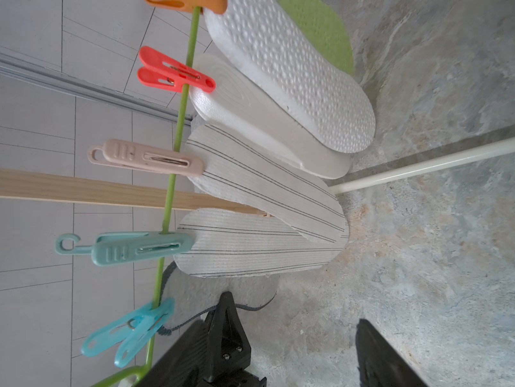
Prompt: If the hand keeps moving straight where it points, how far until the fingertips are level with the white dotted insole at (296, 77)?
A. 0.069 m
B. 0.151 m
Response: B.

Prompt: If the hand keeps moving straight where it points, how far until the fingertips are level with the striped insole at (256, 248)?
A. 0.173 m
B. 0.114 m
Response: B.

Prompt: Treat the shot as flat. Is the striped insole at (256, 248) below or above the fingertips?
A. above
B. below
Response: A.

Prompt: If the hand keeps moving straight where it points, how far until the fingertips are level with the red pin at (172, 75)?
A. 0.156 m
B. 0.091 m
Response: B.

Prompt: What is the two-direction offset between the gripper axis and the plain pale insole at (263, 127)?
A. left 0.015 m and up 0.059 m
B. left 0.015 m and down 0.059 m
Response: A.

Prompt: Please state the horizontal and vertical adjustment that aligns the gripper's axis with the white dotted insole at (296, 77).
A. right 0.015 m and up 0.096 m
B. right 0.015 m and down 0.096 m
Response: A.

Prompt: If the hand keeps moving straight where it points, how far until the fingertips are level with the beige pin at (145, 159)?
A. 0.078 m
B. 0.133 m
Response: A.

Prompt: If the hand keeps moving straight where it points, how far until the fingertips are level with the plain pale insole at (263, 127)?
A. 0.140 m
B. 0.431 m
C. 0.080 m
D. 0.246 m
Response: A.

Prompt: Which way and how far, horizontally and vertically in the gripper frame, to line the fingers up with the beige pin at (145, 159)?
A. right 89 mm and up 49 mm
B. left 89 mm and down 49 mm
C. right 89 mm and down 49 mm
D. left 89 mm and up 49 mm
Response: D.

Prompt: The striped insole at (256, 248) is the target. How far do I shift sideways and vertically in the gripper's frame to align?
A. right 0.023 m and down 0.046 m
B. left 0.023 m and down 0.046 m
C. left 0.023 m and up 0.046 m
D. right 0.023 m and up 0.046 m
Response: B.

